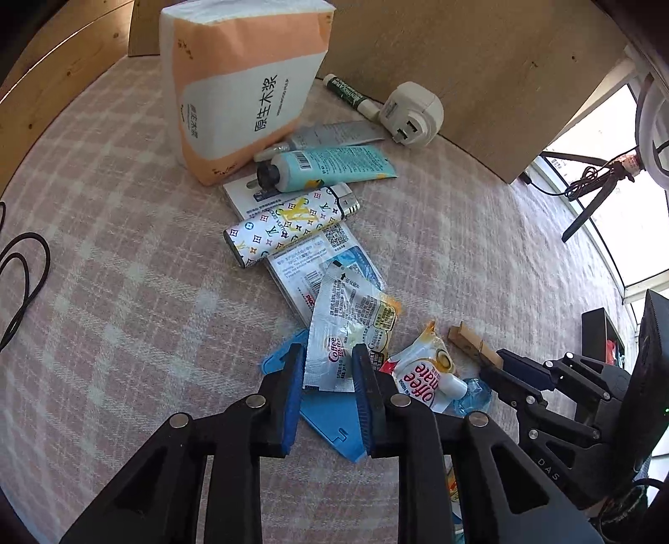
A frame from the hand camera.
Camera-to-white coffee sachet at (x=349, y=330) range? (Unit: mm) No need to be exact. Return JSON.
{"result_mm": 123}
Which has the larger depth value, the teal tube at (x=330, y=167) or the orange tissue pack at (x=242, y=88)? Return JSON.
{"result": "teal tube"}
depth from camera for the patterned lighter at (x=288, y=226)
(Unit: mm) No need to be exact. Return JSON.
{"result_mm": 126}
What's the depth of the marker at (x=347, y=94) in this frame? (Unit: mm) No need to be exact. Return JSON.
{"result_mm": 191}
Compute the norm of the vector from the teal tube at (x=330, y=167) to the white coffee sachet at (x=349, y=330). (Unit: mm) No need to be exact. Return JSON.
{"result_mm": 97}
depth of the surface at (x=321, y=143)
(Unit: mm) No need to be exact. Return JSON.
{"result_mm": 161}
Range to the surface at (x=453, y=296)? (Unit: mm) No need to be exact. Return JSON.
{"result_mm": 172}
